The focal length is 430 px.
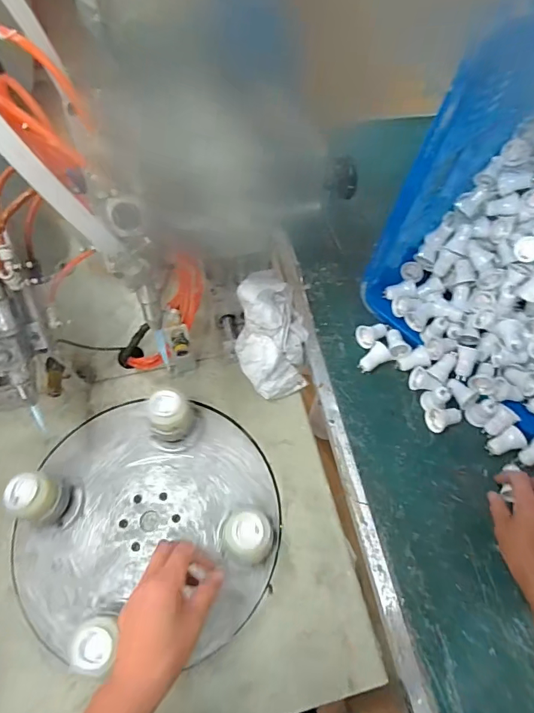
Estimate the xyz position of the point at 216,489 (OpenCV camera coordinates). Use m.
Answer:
(-0.071, 0.186, 0.604)

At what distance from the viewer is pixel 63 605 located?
1.756ft

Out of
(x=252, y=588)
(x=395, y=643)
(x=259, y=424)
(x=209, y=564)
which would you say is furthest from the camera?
(x=259, y=424)

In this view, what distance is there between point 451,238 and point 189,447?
48.9 cm

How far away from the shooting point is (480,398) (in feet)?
1.98

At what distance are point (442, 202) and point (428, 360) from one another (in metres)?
0.24

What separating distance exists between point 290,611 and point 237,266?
49.1 centimetres

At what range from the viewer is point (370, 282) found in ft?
2.10

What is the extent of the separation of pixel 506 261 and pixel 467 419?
23.8 centimetres

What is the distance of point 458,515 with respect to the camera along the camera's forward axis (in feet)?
1.79

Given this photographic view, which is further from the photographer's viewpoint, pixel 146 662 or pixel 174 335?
pixel 174 335

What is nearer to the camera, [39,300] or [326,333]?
[39,300]

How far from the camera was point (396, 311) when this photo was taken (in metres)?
0.66

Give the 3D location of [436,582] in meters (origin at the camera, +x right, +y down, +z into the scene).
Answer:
(0.201, 0.267, 0.512)

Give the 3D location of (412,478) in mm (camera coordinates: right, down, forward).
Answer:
(191, 160, 569)

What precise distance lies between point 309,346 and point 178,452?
0.25 meters

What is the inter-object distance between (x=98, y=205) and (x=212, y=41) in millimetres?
468

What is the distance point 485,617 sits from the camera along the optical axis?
1.644 feet

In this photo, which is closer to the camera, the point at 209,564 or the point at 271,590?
the point at 209,564

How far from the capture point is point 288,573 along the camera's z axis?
21.90 inches

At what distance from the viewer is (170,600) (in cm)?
37.0

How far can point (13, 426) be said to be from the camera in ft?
2.01

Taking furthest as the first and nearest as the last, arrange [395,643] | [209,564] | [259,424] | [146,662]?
[259,424]
[395,643]
[209,564]
[146,662]
